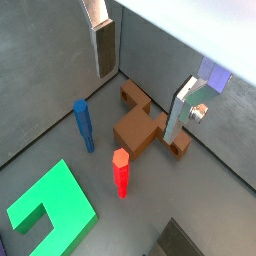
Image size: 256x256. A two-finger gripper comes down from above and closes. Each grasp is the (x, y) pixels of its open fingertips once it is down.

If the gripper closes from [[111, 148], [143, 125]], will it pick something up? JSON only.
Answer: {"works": false, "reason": "misses"}

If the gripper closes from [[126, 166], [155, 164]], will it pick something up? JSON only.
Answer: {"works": false, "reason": "finger_hits_object"}

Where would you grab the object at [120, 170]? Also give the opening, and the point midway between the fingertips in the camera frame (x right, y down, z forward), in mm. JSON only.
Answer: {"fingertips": [[105, 172], [135, 170]], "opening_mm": 43, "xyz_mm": [-6, 47, 228]}

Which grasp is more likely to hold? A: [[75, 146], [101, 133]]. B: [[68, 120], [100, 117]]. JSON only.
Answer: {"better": "B", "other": "misses"}

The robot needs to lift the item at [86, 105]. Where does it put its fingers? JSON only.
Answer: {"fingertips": [[71, 127], [96, 117]]}

